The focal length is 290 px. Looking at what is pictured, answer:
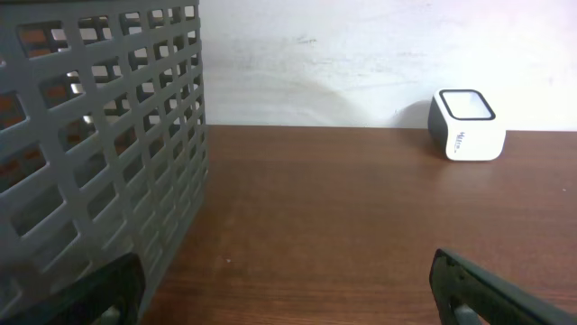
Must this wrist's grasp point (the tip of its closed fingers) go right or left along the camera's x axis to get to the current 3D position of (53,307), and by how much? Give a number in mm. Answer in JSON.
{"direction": "left", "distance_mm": 49}

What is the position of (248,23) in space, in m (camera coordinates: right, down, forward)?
(-0.078, -0.264, 0.549)

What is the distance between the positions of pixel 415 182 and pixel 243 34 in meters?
0.409

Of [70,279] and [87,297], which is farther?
[70,279]

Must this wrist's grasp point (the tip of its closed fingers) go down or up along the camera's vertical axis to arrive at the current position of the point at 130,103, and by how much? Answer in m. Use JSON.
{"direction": "up", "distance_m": 0.073}

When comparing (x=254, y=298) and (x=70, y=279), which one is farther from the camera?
(x=254, y=298)

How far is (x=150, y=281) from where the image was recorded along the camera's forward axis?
256mm

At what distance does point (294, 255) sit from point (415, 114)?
0.425 metres

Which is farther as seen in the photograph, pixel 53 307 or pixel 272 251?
pixel 272 251

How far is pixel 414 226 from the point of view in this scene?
1.159ft

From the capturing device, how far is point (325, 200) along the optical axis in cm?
40.3

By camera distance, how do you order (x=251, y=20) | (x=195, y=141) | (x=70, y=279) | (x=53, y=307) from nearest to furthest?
(x=53, y=307), (x=70, y=279), (x=195, y=141), (x=251, y=20)

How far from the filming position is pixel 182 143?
29.4cm

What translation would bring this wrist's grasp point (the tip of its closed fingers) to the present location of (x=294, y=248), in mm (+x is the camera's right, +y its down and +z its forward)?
(6, 62, 233)

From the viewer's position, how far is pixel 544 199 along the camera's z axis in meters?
0.392

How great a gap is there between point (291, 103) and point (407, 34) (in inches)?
9.90

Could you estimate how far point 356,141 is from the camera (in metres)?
0.558

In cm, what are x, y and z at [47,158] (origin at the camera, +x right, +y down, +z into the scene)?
(-11.1, -0.2, 13.2)

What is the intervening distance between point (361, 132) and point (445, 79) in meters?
0.186

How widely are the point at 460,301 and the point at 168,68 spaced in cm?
25.5

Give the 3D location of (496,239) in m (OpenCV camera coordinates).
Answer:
(0.236, 0.087, 0.331)

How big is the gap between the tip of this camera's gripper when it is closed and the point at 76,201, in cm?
12.6

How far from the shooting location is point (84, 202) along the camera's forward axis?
159mm

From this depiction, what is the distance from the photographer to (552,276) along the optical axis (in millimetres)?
286

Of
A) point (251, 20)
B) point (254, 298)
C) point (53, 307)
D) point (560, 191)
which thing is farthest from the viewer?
point (251, 20)

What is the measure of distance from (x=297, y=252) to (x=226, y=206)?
0.126m

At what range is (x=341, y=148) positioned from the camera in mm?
537
